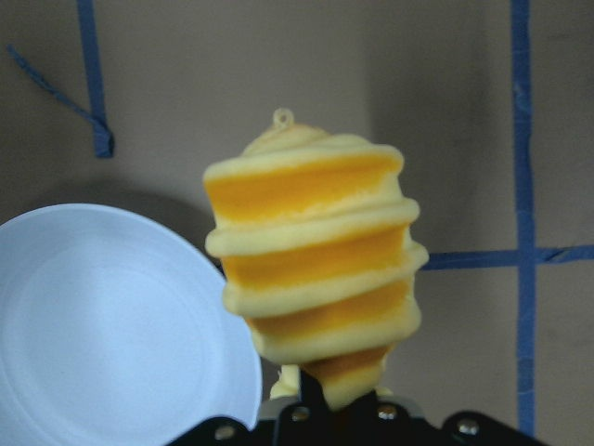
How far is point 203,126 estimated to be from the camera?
0.836 feet

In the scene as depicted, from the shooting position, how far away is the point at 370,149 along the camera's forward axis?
115mm

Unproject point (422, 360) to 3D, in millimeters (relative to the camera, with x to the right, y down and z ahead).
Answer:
(76, 84, 264)

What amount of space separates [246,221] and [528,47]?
0.667 ft

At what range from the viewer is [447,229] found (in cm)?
25.0

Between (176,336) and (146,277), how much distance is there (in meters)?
0.04

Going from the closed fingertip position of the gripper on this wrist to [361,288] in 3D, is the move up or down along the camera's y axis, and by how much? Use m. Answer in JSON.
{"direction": "up", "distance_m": 0.041}

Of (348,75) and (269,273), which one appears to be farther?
(348,75)

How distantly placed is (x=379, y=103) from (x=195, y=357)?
192 mm

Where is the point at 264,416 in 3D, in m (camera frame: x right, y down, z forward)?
(-0.010, 0.055, 0.122)

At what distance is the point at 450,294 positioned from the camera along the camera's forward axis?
0.26 m

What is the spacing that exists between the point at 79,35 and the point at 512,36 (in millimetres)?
246

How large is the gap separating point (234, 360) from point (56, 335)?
0.401ft

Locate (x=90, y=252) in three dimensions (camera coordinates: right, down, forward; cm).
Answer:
(-13.1, 1.8, 27.0)

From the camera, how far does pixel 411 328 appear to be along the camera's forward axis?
0.393ft

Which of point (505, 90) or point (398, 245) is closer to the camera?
point (398, 245)

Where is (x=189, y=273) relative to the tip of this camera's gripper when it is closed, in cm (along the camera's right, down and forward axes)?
(-7.8, -2.7, 10.2)

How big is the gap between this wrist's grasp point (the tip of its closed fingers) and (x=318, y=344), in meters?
0.05

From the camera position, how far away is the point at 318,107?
9.72 inches

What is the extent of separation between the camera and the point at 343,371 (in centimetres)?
11.9

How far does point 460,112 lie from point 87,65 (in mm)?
218

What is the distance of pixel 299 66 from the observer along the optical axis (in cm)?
24.4

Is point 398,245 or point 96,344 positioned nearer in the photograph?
point 398,245

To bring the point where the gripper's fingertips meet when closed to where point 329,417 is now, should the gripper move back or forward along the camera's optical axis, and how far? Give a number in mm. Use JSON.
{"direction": "back", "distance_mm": 45}

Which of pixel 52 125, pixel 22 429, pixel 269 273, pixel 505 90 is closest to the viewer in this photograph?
pixel 269 273

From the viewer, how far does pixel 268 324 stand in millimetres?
115

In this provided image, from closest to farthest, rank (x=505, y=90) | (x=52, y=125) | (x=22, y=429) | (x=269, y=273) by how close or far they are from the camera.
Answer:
(x=269, y=273), (x=505, y=90), (x=52, y=125), (x=22, y=429)
